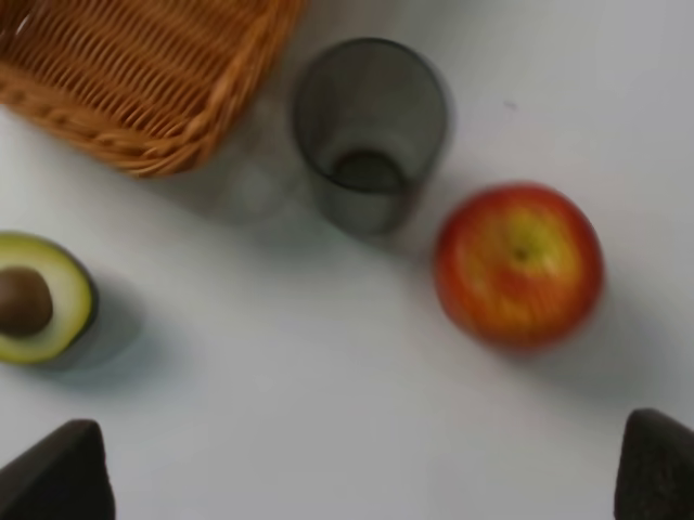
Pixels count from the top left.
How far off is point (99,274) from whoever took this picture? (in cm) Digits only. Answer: 35.6
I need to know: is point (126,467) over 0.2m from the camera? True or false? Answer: true
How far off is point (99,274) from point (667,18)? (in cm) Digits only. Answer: 36.0
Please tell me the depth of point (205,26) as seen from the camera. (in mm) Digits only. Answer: 378
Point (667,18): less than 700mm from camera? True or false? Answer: true
